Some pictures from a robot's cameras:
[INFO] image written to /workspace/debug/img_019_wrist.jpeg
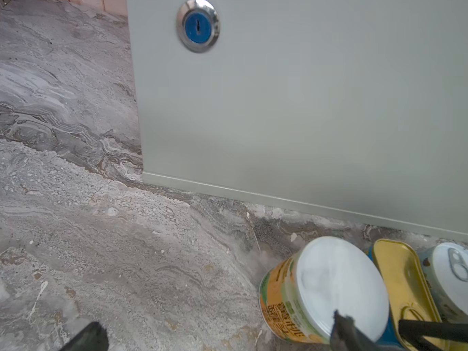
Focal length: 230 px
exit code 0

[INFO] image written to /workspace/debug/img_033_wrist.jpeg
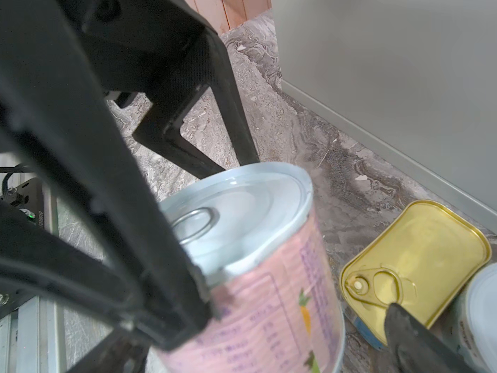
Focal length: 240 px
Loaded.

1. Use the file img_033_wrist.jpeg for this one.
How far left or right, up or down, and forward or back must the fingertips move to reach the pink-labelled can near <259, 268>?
Left by 0.1 centimetres; up by 4.6 centimetres; back by 2.0 centimetres.
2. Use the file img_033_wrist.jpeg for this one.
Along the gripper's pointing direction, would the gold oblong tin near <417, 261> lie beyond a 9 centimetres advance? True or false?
False.
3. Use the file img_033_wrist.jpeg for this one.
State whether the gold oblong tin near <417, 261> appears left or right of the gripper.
Right.
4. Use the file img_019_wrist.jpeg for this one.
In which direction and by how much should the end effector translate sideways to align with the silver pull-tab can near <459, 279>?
Right by 25.0 centimetres.
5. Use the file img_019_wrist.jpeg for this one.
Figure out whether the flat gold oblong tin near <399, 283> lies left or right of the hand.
Right.
